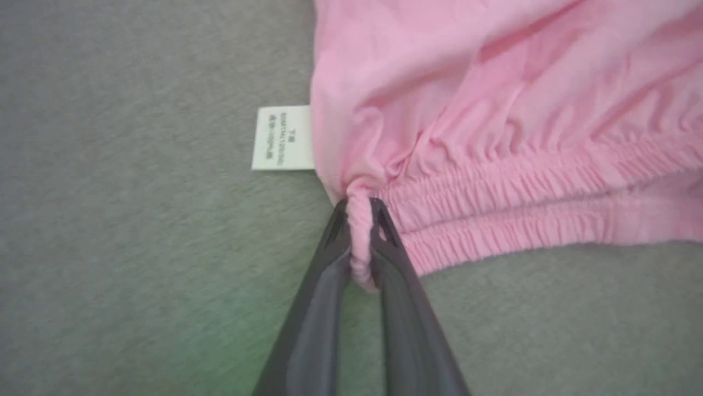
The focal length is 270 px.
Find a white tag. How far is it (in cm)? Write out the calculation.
Location: (284, 138)
Opposite edges: (281, 106), (283, 170)
Span in the image = √((283 − 281)² + (170 − 106)²) = 64 px
Physical span ≈ 2.6 cm
Distance from the camera = focal length × physical span / span in the image = 270 × 2.6 / 64 = 11.0 cm
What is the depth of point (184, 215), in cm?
9.9
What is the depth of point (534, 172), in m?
0.103
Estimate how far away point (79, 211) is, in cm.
9.9
